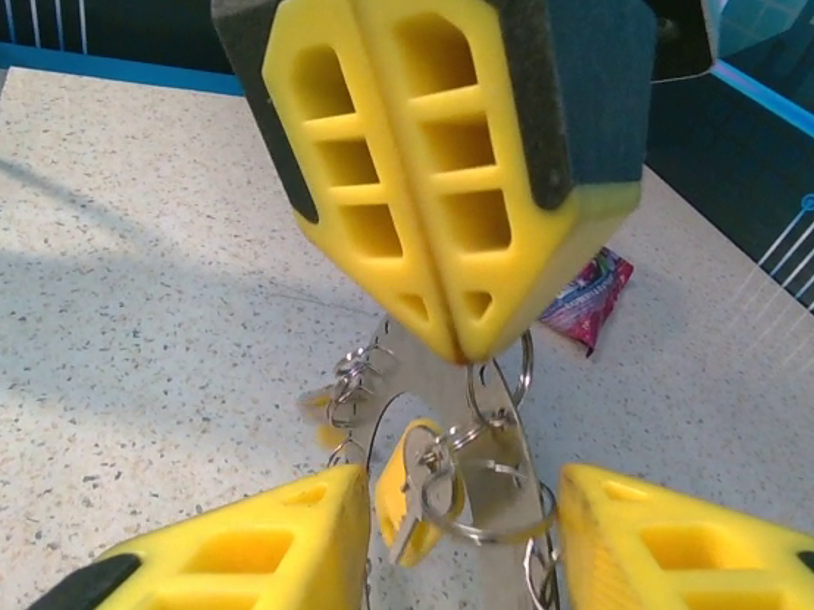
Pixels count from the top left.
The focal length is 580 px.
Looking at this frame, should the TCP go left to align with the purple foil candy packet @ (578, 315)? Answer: No
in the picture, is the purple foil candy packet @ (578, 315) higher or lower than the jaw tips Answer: Higher
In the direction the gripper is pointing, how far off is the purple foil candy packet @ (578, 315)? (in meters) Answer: 0.297
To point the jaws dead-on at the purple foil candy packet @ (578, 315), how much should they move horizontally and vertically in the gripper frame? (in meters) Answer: right by 0.087, then down by 0.135
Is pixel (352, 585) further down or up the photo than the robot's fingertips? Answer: Down
